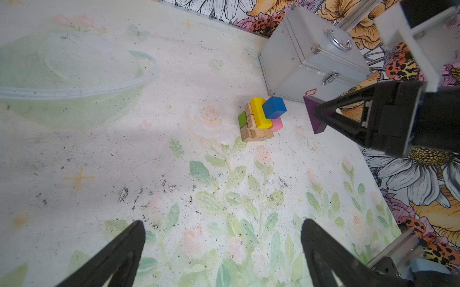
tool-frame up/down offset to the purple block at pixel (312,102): 2.4 centimetres up
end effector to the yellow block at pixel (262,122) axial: 23.5 centimetres
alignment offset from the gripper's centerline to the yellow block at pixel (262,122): 7.8 centimetres right and 2.8 centimetres down
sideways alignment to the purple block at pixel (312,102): 13.5 centimetres right
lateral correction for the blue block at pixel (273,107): Right
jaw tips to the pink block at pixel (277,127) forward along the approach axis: 24.6 centimetres
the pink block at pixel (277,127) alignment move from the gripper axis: 11.2 centimetres right and 4.3 centimetres down
